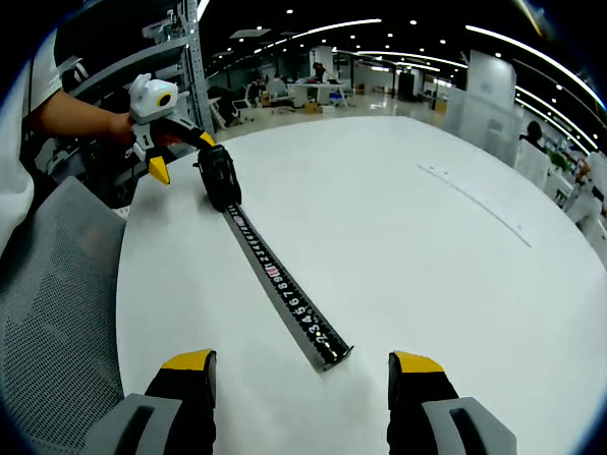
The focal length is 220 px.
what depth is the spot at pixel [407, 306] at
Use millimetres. 168 millimeters
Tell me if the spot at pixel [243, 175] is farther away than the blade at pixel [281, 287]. Yes
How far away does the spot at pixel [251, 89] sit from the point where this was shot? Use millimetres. 4494 millimeters
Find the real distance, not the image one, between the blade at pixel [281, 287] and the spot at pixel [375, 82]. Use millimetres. 6296 millimeters
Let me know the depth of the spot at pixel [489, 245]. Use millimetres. 214 millimeters
